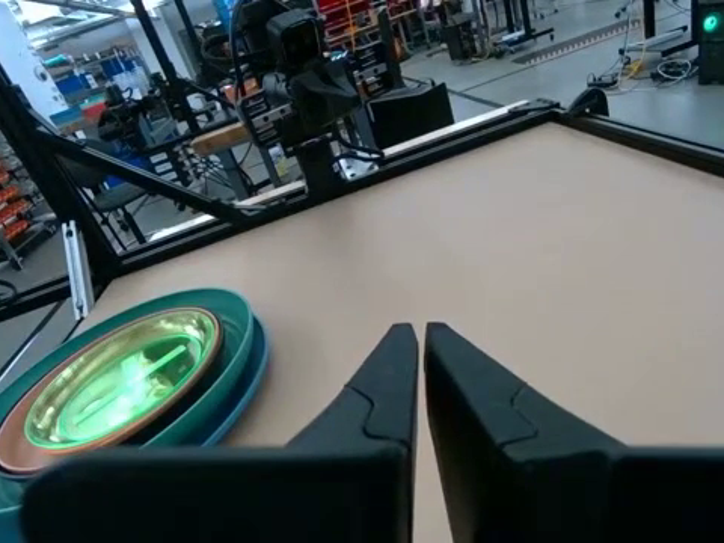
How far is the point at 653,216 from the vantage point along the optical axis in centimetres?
43.7

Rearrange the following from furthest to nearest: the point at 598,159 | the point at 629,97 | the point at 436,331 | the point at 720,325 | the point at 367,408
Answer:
the point at 629,97 → the point at 598,159 → the point at 720,325 → the point at 436,331 → the point at 367,408

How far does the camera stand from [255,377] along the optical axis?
0.375 meters

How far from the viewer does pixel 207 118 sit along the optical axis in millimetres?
2407

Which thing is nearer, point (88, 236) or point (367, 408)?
point (367, 408)

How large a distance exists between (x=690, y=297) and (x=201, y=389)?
0.361 meters

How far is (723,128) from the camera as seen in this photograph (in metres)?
2.663

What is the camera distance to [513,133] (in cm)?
75.9

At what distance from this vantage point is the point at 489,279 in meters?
0.432

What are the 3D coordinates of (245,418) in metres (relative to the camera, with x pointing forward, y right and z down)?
(0.374, -0.088, 0.111)

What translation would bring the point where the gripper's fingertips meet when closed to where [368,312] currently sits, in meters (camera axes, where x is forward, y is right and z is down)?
(0.337, -0.006, 0.018)

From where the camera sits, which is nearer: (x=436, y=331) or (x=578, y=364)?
(x=436, y=331)

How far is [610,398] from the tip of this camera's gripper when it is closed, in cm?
22.9

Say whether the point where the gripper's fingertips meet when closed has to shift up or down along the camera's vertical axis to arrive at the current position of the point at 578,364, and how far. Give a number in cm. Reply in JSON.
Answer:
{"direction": "down", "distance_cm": 4.1}

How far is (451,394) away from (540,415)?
0.017 metres

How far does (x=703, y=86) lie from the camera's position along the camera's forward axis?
330.1 centimetres

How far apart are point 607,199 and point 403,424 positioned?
1.637ft

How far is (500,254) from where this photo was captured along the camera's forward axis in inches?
18.32

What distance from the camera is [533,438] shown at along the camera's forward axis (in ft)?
0.197

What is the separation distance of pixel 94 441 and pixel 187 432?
0.072 m

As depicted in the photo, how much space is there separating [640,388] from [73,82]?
4602 mm

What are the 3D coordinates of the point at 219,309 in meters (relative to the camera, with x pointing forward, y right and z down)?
(0.468, -0.135, 0.036)

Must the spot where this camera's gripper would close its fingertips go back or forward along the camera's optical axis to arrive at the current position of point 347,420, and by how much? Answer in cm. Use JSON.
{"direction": "back", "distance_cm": 4.4}

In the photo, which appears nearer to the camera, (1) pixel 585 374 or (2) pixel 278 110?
(1) pixel 585 374

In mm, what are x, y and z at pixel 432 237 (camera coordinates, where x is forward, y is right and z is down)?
(539, 77, -37)

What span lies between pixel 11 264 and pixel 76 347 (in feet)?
14.042

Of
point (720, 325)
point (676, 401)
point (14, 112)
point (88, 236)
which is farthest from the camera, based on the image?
point (88, 236)
